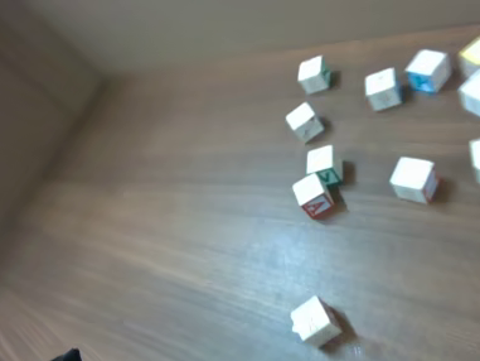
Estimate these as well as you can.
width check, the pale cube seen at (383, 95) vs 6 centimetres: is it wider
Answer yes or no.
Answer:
no
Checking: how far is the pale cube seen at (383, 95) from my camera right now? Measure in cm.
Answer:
45.5
